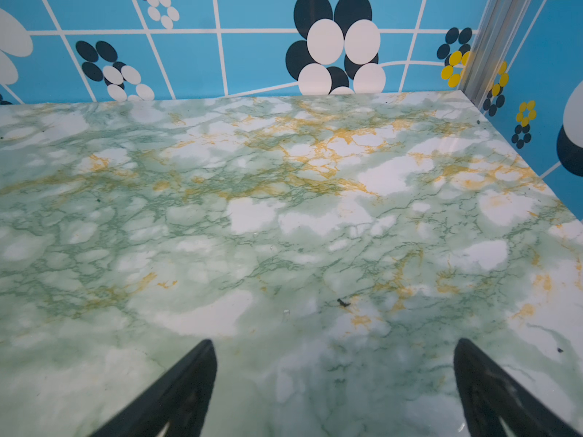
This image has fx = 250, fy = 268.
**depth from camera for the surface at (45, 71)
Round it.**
0.42 meters.

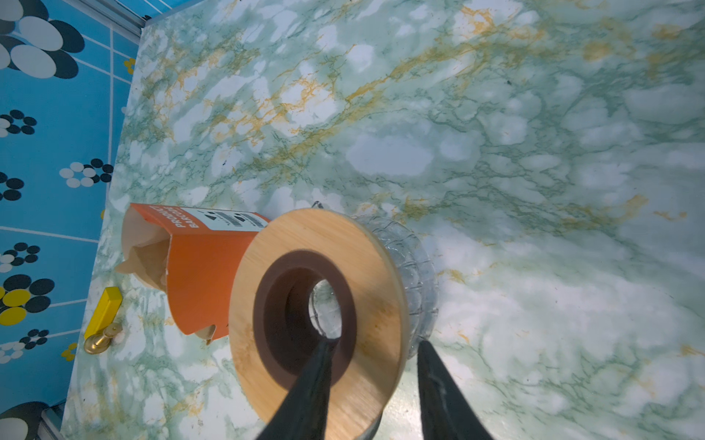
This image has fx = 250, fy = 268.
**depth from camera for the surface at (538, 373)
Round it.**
0.16 meters.

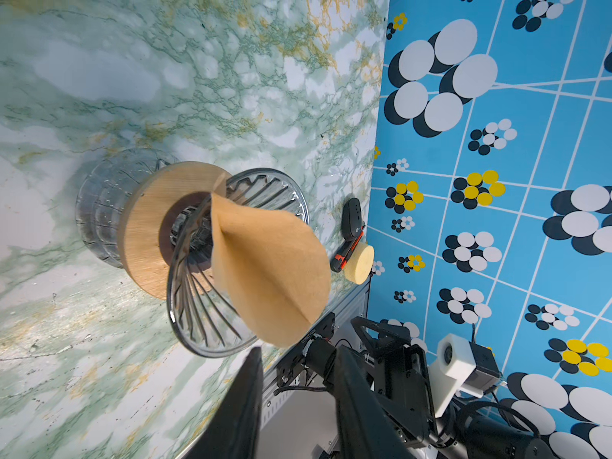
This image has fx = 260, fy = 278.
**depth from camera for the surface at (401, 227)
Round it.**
0.72 meters.

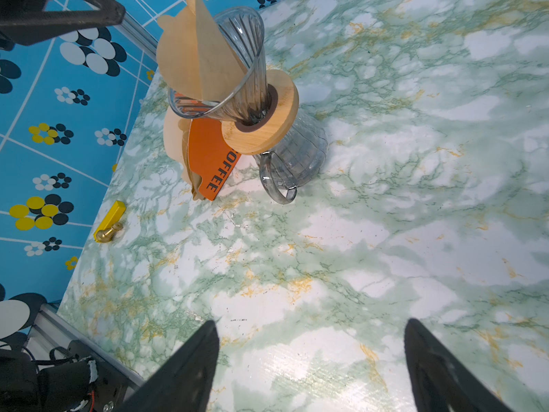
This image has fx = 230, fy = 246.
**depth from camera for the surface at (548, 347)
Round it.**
0.15 meters.

